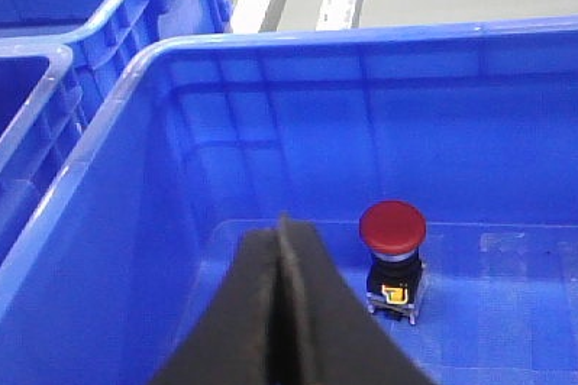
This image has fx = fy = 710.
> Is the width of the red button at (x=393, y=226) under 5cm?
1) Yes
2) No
1) Yes
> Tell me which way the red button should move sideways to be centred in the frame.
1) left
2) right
1) left
